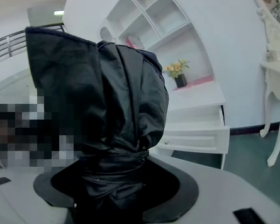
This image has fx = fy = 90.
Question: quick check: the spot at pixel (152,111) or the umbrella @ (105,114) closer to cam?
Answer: umbrella @ (105,114)

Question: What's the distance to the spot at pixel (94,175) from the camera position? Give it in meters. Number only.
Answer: 0.072

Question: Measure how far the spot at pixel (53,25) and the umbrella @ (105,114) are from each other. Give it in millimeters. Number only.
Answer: 3446

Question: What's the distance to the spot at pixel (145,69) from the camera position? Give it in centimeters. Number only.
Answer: 9.3

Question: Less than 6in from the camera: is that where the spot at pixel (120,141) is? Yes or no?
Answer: yes

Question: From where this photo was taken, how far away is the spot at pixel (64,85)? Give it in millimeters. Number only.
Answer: 54

